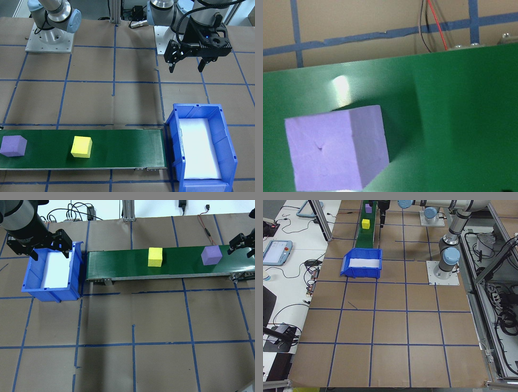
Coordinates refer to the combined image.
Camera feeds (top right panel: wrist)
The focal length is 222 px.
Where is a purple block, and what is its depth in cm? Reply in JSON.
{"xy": [337, 149], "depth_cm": 16.3}
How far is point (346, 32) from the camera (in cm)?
28.9
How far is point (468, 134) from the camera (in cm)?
20.1
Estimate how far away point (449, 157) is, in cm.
20.6
